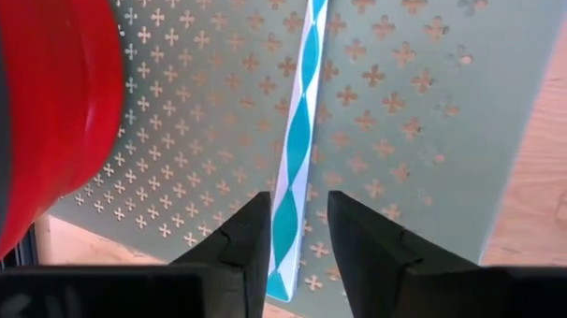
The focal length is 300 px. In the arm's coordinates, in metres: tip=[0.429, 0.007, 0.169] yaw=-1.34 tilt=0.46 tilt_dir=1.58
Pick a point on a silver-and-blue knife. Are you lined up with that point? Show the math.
Silver-and-blue knife: pixel (300, 122)
Spot straight below the gripper: (308, 191)
Gap right in the image ≈ -0.005 m
Gap up in the image ≈ 0.027 m
Image right, in the arm's axes = (cos(yaw), sin(yaw)) = (cos(-1.34), sin(-1.34)) = (0.229, -0.973)
Image up, in the arm's axes = (-sin(yaw), cos(yaw)) = (0.973, 0.229)
Move = gap right × image right + gap up × image up = -0.005 × (0.229, -0.973) + 0.027 × (0.973, 0.229) = (0.025, 0.011) m
Goal = tip + move = (0.429, 0.007) + (0.025, 0.011) = (0.454, 0.018) m
Length of the move = √(0.025² + 0.011²) = 0.027 m
Lined up (within 0.02 m)? 0.027 ≥ 0.02, so no
